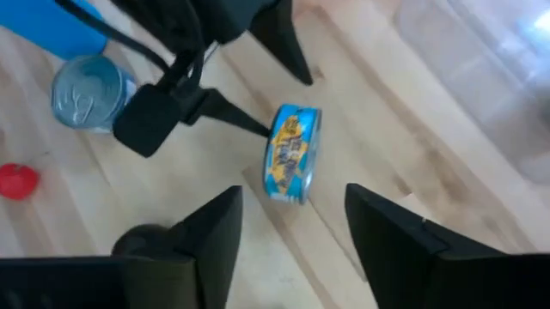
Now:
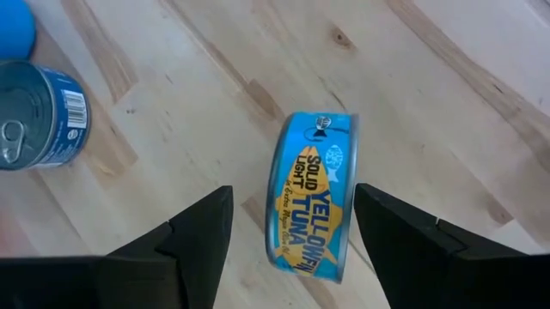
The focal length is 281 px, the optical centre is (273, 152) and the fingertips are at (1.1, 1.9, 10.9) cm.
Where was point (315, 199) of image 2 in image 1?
[293, 139]
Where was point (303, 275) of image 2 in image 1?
[282, 192]
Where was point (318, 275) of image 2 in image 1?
[290, 194]
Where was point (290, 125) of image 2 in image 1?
[281, 110]
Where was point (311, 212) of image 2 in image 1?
[290, 146]
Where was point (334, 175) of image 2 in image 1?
[305, 128]
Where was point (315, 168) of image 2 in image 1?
[295, 125]
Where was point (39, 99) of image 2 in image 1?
[109, 84]
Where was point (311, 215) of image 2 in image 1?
[290, 148]
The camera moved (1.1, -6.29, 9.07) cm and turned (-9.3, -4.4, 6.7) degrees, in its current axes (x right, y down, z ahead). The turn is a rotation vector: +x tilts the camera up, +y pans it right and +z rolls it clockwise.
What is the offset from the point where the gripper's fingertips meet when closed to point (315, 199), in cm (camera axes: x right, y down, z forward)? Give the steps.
Match in image 1: (293, 139)
Lens distortion: small
Without the rotation = (293, 139) rotated by (9.3, 4.4, -6.7) degrees = (311, 89)
Shift in y = 89 − 199 = -110 px
Pixels from centre = 89 − 152 = -63 px
Depth = (focal length × move down − pixels from centre × move ahead) ÷ shift = (281 × (-6.29) − (-63) × 9.07) ÷ (-110) = (-1767.49 − (-571.41)) ÷ (-110) = -1196.08 ÷ (-110) = 10.9 cm
Right of the camera = (x − centre x) × depth ÷ focal length = (315 − 273) × 10.9 ÷ 281 = 1.6 cm
Down from the camera = (y − centre y) × depth ÷ focal length = (199 − 152) × 10.9 ÷ 281 = 1.8 cm
Offset = (right, down, depth) − fingertips = (1.6, 1.8, 10.9) − (1.1, 1.9, 10.9) = (0.5, -0.1, 0.0) cm
Between the fingers? yes
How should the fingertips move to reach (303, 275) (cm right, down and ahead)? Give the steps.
Match in image 1: (282, 192)
Lens distortion: small
Without the rotation = (282, 192) rotated by (9.3, 4.4, -6.7) degrees = (305, 144)
Shift in y = 144 − 275 = -131 px
Pixels from centre = 144 − 152 = -8 px
Depth = (focal length × move down − pixels from centre × move ahead) ÷ shift = (281 × (-6.29) − (-8) × 9.07) ÷ (-131) = (-1767.49 − (-72.56)) ÷ (-131) = -1694.93 ÷ (-131) = 12.9 cm
Right of the camera = (x − centre x) × depth ÷ focal length = (303 − 273) × 12.9 ÷ 281 = 1.4 cm
Down from the camera = (y − centre y) × depth ÷ focal length = (275 − 152) × 12.9 ÷ 281 = 5.6 cm
Offset = (right, down, depth) − fingertips = (1.4, 5.6, 12.9) − (1.1, 1.9, 10.9) = (0.3, 3.7, 2.0) cm
Between the fingers? no
